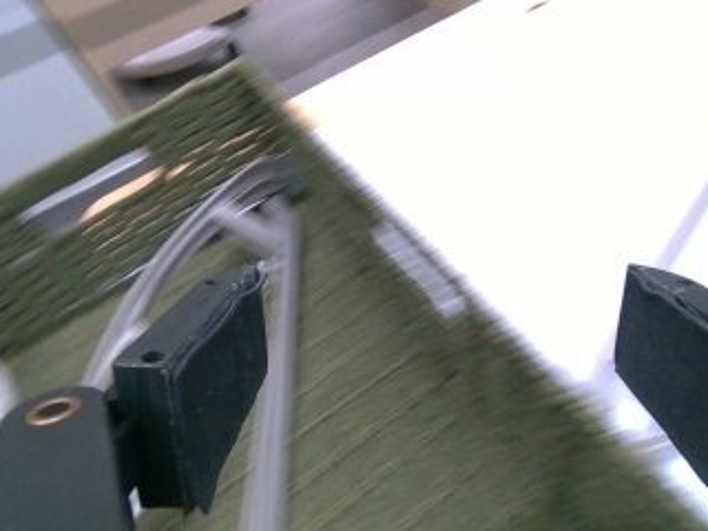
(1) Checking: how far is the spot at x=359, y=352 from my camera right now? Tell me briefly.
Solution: 0.30 meters.
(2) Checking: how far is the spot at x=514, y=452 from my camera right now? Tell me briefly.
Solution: 0.24 meters.
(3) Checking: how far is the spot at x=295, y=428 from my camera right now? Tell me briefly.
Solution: 0.28 meters.
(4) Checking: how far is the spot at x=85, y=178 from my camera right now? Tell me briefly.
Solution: 0.32 meters.
